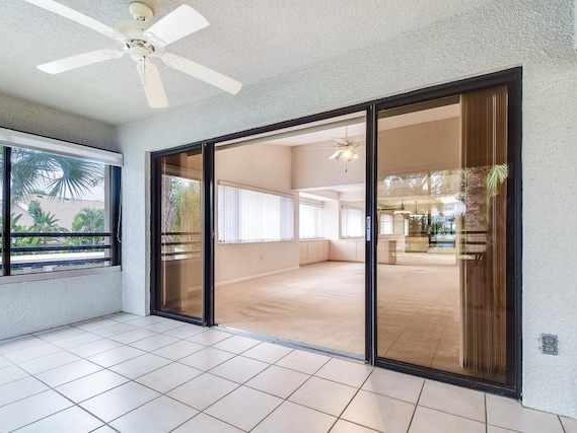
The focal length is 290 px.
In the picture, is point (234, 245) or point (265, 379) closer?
point (265, 379)

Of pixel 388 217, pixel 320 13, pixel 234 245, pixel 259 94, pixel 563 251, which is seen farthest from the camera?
pixel 234 245

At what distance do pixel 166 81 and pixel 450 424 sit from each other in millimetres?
3589

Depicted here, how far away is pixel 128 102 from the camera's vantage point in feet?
11.3

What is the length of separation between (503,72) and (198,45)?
2256 millimetres

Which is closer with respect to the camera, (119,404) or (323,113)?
(119,404)

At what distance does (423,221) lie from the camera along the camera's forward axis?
2301 millimetres

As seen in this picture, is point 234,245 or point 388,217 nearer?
point 388,217

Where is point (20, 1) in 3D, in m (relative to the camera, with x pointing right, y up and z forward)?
(-1.69, 1.36, 1.90)

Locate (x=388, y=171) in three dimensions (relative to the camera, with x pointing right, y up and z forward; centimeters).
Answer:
(85, 38, 242)

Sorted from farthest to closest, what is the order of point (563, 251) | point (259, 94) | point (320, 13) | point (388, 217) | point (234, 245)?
point (234, 245) > point (259, 94) > point (388, 217) > point (320, 13) > point (563, 251)

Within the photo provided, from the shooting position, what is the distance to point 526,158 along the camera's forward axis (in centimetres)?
178

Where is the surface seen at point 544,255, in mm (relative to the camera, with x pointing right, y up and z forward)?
(1573, -237, 1731)

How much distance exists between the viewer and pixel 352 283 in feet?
19.4

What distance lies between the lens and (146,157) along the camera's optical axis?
3915 mm

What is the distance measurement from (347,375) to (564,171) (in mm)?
2000

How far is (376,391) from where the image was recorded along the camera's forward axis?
200 cm

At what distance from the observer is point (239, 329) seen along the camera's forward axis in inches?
130

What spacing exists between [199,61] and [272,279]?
189 inches

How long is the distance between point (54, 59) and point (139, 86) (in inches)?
26.5

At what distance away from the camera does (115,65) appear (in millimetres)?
2666

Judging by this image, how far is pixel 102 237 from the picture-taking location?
406 centimetres

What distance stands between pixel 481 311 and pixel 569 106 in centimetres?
142
